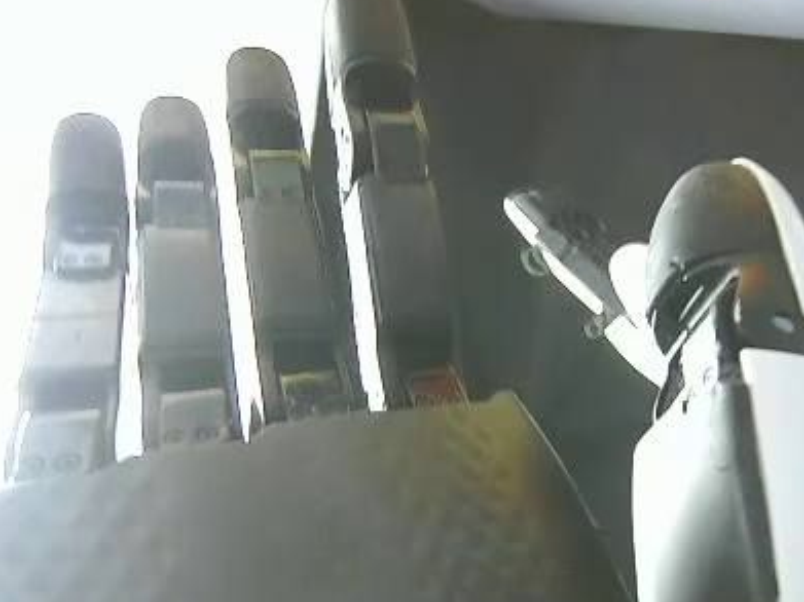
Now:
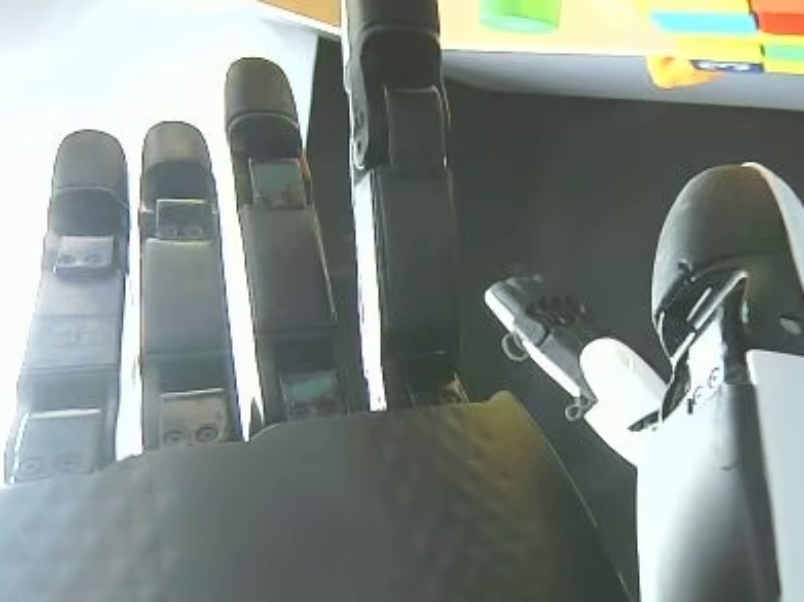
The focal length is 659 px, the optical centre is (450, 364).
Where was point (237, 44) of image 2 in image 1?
out of view
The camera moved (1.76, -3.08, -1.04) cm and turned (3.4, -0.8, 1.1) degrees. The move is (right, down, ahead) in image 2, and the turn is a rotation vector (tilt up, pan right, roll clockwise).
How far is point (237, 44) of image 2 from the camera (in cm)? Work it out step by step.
Same point in image 1: out of view, so can't triangulate
Depth by eye ≈ 49.7 cm
